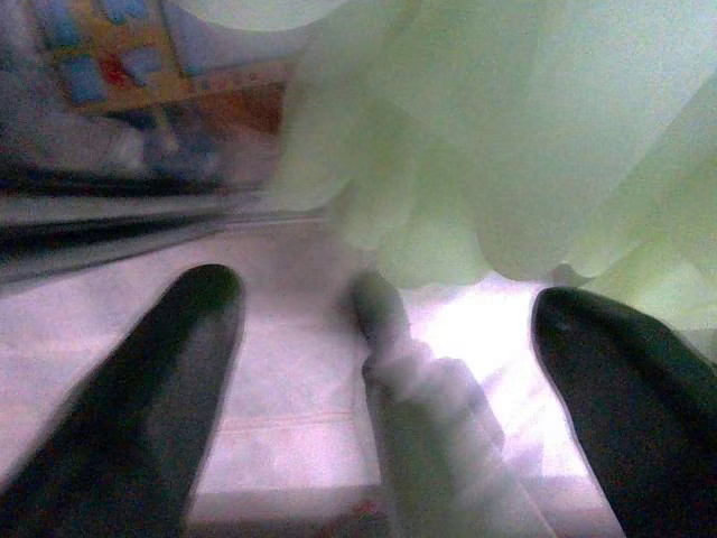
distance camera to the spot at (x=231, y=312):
8 cm
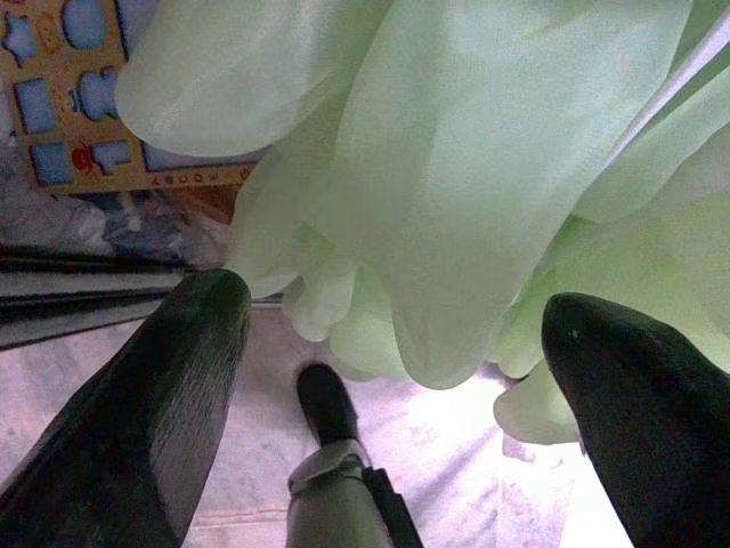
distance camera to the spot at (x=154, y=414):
6 cm
